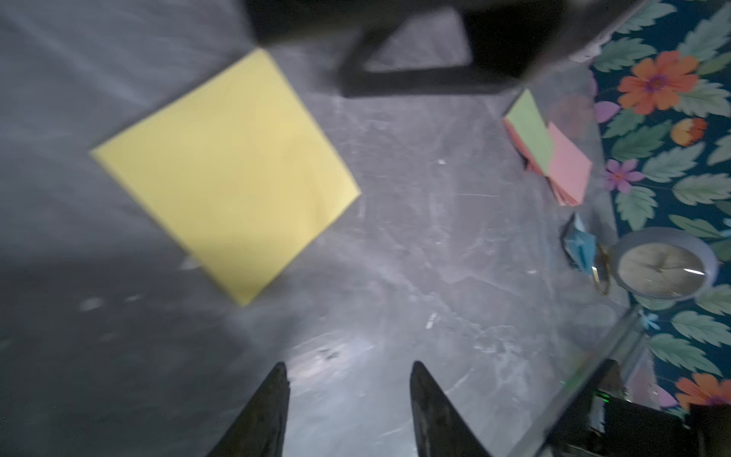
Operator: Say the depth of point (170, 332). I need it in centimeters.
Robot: It's roughly 10.0 cm from the lens.
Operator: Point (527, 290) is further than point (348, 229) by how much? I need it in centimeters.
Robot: The gap is 10.4 cm.
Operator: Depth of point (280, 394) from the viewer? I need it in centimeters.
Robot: Estimated at 8.3 cm.
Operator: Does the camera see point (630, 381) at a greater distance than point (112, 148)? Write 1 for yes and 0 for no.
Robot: 1
